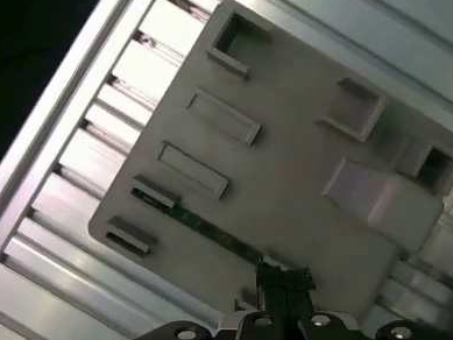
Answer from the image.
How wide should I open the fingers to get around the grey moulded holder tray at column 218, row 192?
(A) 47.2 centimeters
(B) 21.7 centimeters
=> B
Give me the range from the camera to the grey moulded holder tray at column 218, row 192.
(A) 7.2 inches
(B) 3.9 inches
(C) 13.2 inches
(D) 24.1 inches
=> C
